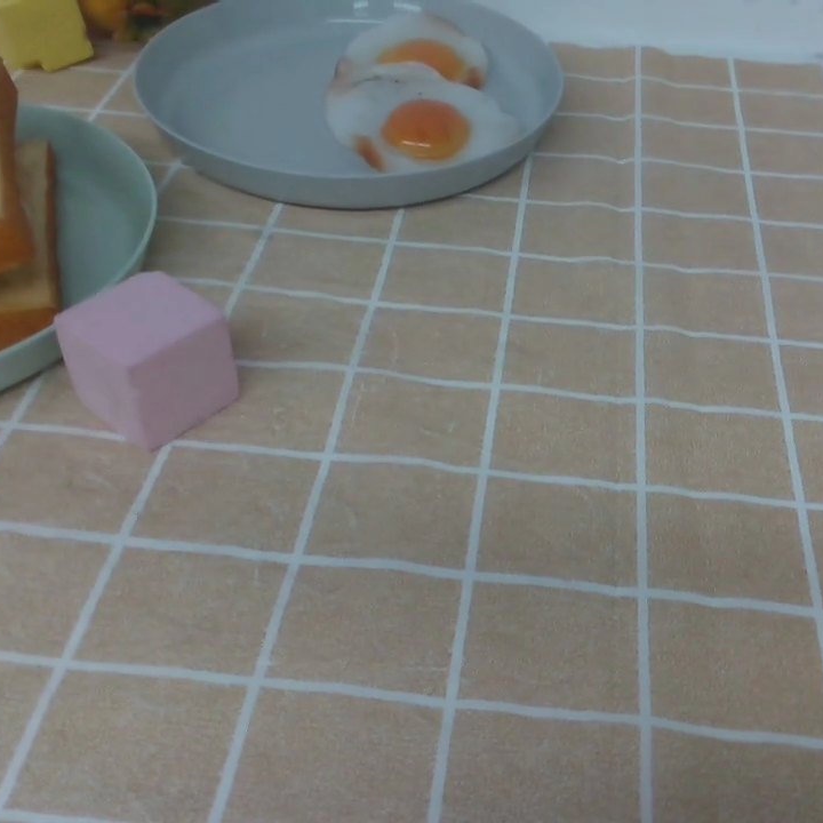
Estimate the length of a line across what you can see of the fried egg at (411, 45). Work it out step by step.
Real span ≈ 6.7 cm
Opposite edges: (351, 41), (485, 52)
Span in the image = √((485 - 351)² + (52 - 41)²) = 134 px
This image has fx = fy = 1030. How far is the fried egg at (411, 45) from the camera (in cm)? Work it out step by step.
Depth = focal length × real span / span in the image = 1030 × 6.7 / 134 = 51.5 cm
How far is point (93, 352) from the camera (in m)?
0.30
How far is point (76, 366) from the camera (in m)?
0.31
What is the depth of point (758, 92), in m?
0.51
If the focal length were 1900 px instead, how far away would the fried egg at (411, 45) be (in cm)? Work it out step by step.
Depth = focal length × real span / span in the image = 1900 × 6.7 / 134 = 95.0 cm
